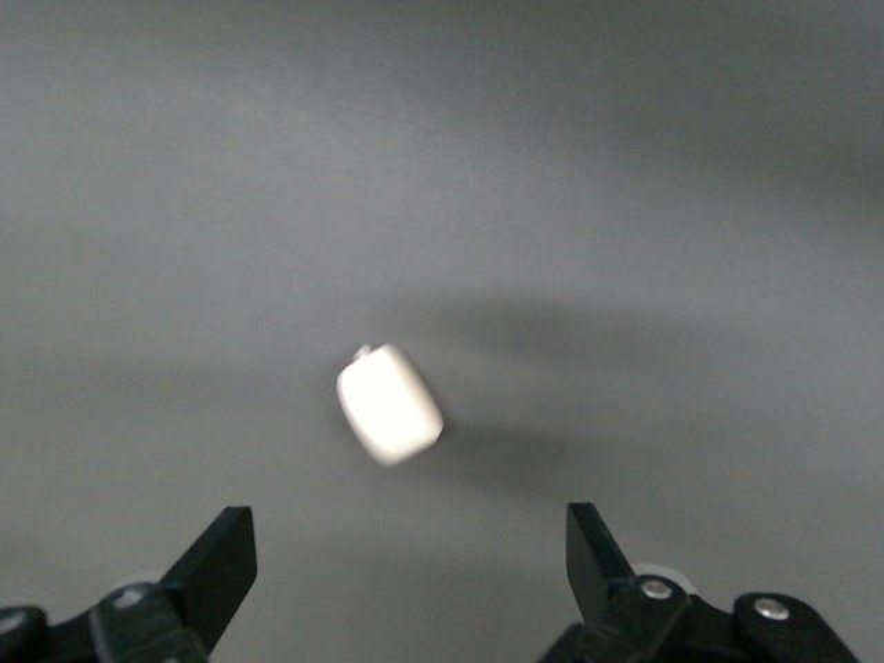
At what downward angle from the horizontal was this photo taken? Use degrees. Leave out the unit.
78
